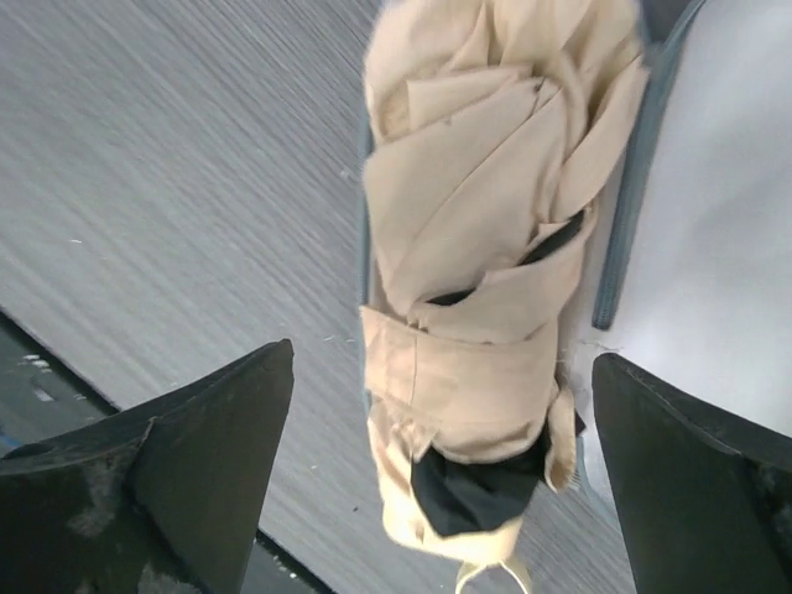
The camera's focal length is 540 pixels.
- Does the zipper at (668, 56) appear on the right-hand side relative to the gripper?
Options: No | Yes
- Yes
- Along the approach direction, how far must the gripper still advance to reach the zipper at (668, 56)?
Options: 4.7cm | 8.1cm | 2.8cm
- 8.1cm
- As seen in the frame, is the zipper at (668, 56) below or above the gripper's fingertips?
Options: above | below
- above
